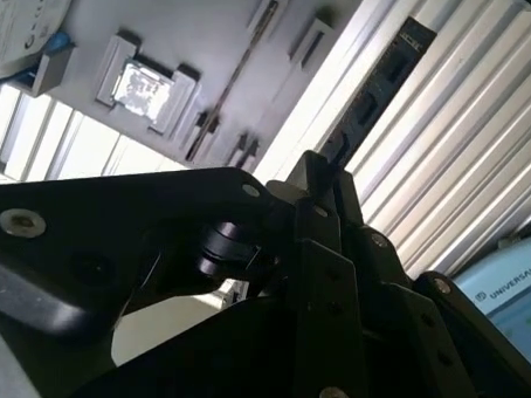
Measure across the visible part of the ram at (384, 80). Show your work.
Real size ≈ 4.8 cm
Edges: (331, 158), (422, 26)
Size in pixels = √((422 - 331)² + (158 - 26)²) = 160 px
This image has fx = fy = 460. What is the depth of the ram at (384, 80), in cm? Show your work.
Depth = focal length × real size / size in pixels = 460 × 4.8 / 160 = 13.8 cm
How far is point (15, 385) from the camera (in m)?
0.062
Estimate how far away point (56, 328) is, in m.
0.065
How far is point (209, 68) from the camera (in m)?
0.339
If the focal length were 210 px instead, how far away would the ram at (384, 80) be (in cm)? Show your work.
Depth = focal length × real size / size in pixels = 210 × 4.8 / 160 = 6.3 cm
